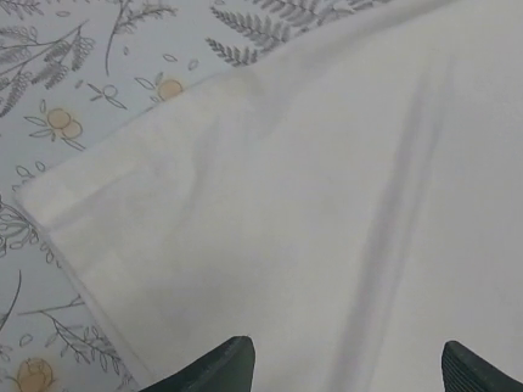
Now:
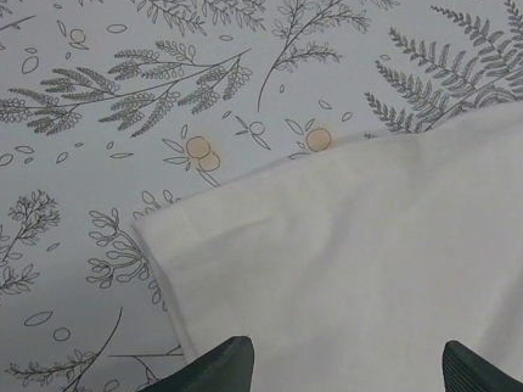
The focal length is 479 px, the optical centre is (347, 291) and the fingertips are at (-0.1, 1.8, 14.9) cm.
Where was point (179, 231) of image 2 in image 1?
[55, 195]
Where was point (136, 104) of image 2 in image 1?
out of view
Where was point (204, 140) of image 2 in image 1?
[63, 111]
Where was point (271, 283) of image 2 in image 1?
[149, 226]
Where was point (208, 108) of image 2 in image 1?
[60, 82]
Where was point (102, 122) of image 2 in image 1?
out of view
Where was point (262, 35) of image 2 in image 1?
[96, 5]
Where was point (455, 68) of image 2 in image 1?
out of view
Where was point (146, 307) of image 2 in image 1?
[42, 267]
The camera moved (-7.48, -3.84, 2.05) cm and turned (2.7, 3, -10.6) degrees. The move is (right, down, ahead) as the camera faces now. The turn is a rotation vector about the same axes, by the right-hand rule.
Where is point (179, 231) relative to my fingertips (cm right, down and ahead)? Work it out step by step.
In image 1: (55, 195)
Lens distortion: small
Corrected for the turn = (55, 195) rotated by (-2.7, -3, 10.6) degrees = (44, 160)
Disparity in x = 44 − 179 = -135 px
Pixels from centre = 44 − 347 = -303 px
Depth = (focal length × move right − pixels from centre × move ahead) / disparity = (479 × (-7.48) − (-303) × 2.05) / (-135) = (-3582.92 − (-621.15)) / (-135) = -2961.77 / (-135) = 21.9 cm
Right of the camera = (x − centre x) × depth / focal length = (179 − 347) × 21.9 / 479 = -7.7 cm
Down from the camera = (y − centre y) × depth / focal length = (231 − 291) × 21.9 / 479 = -2.7 cm
From the fingertips = (right, down, depth) − fingertips = (-7.7, -2.7, 21.9) − (-0.1, 1.8, 14.9) = (-7.6, -4.5, 7.0) cm
Would closing now pinch that exact spot? no
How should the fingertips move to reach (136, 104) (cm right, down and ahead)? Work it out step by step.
In image 1: out of view, so can't triangulate
Estimated depth ≈ 21.3 cm
Right of the camera = (x − centre x) × depth / focal length = (136 − 347) × 21.3 / 479 = -9.4 cm
Down from the camera = (y − centre y) × depth / focal length = (104 − 291) × 21.3 / 479 = -8.3 cm
From the fingertips = (right, down, depth) − fingertips = (-9.4, -8.3, 21.3) − (-0.1, 1.8, 14.9) = (-9.3, -10.1, 6.4) cm
Would closing now pinch that exact spot? no
